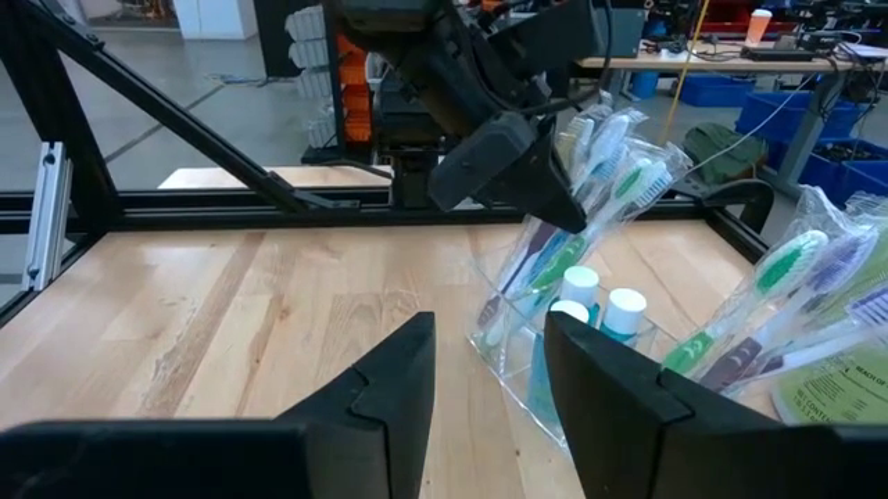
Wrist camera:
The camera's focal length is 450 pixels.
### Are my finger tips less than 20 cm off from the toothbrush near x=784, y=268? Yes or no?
Yes

